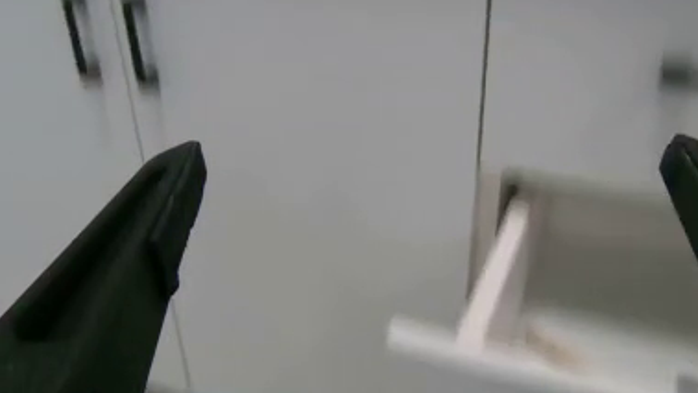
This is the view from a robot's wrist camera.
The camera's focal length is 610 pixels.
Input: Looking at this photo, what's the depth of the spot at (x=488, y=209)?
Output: 55 cm.
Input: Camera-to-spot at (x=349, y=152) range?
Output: 58 cm.
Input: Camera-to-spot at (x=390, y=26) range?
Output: 52 cm.
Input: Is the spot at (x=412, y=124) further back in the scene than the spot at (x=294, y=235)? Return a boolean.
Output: False
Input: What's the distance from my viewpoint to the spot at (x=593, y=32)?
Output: 45 cm.
